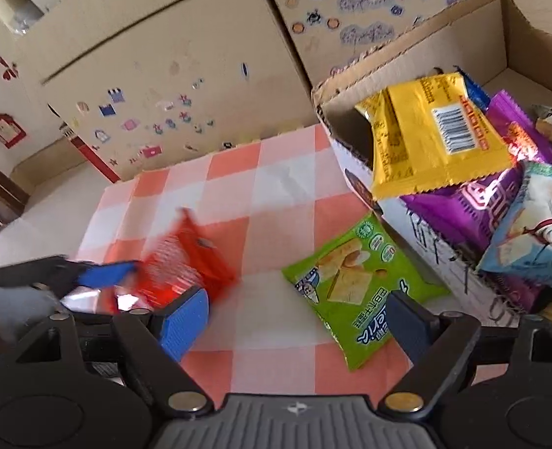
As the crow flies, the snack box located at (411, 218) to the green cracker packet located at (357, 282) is 0.053 m.
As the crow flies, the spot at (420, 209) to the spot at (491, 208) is 0.032 m.
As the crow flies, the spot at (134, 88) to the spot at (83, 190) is 0.834 m.
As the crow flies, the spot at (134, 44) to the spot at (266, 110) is 0.139 m.
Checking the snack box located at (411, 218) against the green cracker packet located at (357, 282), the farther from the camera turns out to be the green cracker packet.
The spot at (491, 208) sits 0.139 m from the camera.
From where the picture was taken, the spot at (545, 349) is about 0.068 m away.
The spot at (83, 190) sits 1.015 m from the camera.
